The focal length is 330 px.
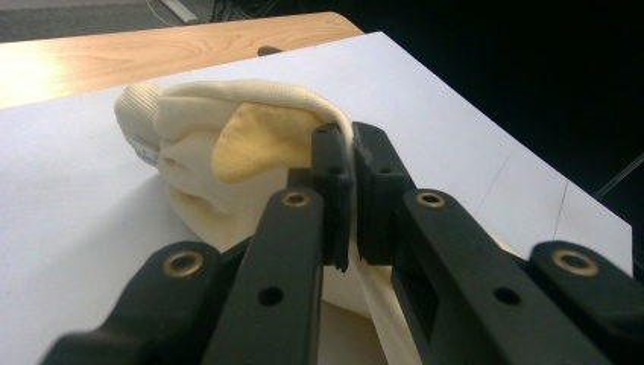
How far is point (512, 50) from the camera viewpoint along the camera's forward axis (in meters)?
0.899

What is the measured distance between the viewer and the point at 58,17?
3.891 feet

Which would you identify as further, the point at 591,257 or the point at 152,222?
the point at 152,222

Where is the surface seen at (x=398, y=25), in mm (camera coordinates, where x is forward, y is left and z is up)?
(1079, -252, 518)

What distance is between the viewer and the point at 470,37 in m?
0.954

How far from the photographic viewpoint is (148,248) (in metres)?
0.206

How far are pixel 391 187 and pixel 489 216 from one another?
33.3 centimetres

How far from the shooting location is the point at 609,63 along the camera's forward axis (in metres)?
0.788

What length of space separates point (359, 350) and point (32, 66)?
348 mm

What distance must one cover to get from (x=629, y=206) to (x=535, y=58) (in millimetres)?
467

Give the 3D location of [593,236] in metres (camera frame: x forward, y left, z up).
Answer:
(0.427, -0.354, -0.070)

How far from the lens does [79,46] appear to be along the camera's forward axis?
12.41 inches

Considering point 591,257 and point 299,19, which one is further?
point 299,19

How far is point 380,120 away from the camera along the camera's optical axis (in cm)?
40.8

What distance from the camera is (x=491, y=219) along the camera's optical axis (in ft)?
1.207

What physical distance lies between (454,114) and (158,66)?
0.404 metres

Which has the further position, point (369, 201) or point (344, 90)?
point (344, 90)
